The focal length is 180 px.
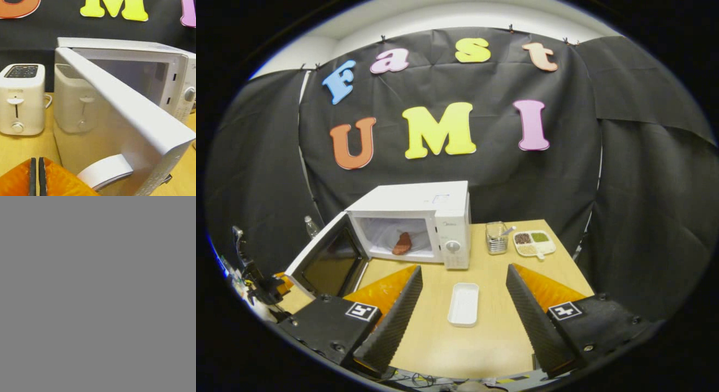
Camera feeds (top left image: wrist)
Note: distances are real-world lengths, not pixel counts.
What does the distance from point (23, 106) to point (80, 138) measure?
22.4 cm

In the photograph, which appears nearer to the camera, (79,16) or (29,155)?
(29,155)

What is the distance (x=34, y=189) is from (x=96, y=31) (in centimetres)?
81.1

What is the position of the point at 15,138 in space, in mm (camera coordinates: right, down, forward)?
(-207, 124, 422)

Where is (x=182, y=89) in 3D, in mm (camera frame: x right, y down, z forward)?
(250, -21, 484)

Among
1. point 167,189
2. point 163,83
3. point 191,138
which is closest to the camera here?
point 191,138

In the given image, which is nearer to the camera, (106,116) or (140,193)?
(140,193)

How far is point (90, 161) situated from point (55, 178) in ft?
0.295

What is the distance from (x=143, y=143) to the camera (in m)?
0.112

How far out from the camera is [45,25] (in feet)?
2.296

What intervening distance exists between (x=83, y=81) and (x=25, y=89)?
0.227m

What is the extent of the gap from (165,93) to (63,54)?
34.9 centimetres

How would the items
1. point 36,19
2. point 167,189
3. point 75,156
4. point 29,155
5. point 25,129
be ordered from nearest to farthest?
point 75,156 < point 167,189 < point 29,155 < point 25,129 < point 36,19

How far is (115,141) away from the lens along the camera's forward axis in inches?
5.75

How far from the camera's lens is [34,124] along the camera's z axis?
0.431 metres

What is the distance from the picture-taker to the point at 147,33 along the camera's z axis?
871mm

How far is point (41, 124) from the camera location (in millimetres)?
451

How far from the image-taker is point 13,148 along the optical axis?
1.259ft

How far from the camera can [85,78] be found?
0.202 m

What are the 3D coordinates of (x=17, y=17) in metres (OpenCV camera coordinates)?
(-0.326, -0.393, 0.642)

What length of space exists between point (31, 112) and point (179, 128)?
0.369 meters

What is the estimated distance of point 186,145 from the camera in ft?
0.345

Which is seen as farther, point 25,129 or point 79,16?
point 79,16
